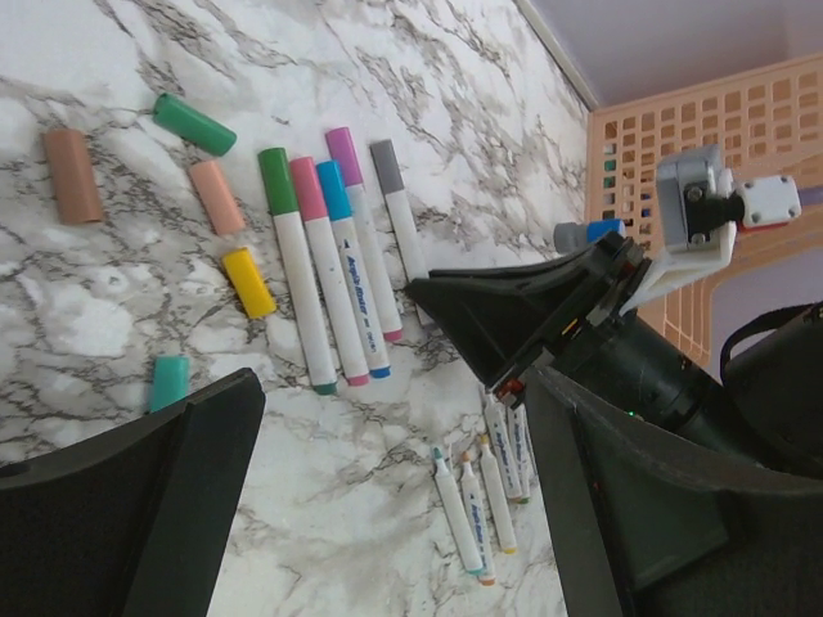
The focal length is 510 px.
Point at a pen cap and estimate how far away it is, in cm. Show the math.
Location: (329, 174)
Edge pixels: (326, 163), (341, 217)
Size in pixels = sqrt((341 - 326)^2 + (217 - 163)^2) = 56 px
True size: about 2.8 cm
Depth = focal length * true size / size in pixels = 510 * 2.8 / 56 = 25.5 cm
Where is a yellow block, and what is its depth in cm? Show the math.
Location: (244, 275)
Edge pixels: (232, 251), (264, 314)
Size in pixels = sqrt((264 - 232)^2 + (314 - 251)^2) = 71 px
True size: about 3.1 cm
Depth = focal length * true size / size in pixels = 510 * 3.1 / 71 = 22.3 cm
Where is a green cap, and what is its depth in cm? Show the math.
Location: (280, 196)
Edge pixels: (271, 149), (285, 212)
Size in pixels = sqrt((285 - 271)^2 + (212 - 149)^2) = 65 px
True size: about 2.9 cm
Depth = focal length * true size / size in pixels = 510 * 2.9 / 65 = 22.8 cm
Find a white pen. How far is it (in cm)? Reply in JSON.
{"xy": [453, 504], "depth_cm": 34.8}
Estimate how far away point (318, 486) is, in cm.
26.1
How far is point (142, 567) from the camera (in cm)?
8.3
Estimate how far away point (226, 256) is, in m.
0.216
